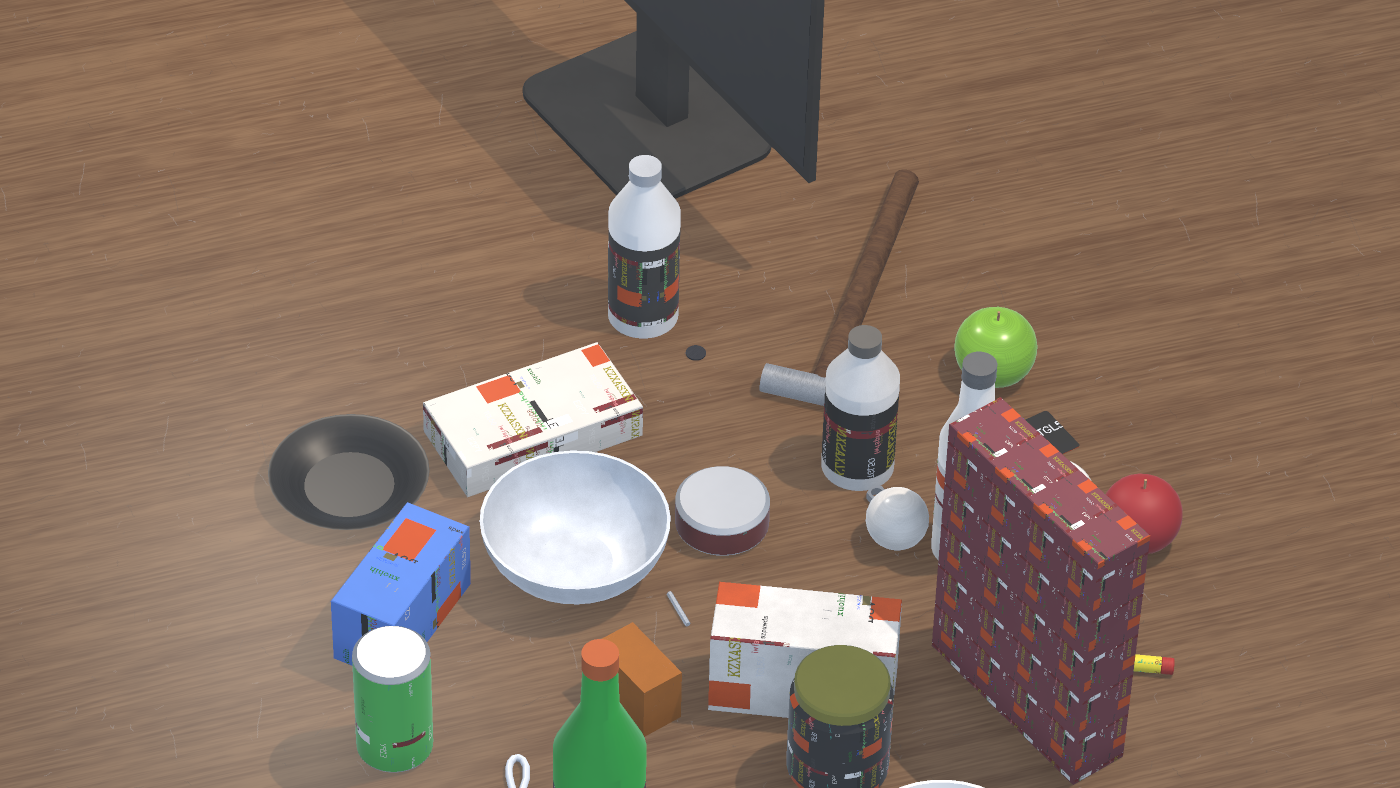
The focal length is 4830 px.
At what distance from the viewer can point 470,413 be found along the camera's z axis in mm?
4390

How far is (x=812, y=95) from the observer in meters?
4.40

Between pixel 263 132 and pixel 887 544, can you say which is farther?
pixel 263 132

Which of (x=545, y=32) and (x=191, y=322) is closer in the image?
(x=191, y=322)

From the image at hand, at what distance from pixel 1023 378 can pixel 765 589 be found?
442 millimetres

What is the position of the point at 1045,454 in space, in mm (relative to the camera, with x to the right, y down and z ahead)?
(288, 50, 4031)

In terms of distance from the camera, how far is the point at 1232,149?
4.72m

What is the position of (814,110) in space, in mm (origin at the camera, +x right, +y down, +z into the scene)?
(105, -259, 4418)

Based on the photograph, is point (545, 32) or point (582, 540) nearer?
point (582, 540)

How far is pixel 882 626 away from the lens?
4.14 m

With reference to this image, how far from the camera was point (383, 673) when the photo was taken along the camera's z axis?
405.6 centimetres

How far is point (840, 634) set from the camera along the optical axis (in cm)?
413.6

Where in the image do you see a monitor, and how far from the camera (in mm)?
[692,91], 4750 mm

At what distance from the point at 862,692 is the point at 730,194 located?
753mm

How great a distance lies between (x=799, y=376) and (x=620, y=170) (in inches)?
13.38

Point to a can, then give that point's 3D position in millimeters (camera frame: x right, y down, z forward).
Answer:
[393, 698], at (-258, 256, 4066)

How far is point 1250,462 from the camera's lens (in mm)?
4420

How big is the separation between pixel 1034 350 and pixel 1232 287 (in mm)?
243

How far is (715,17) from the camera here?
4.51m
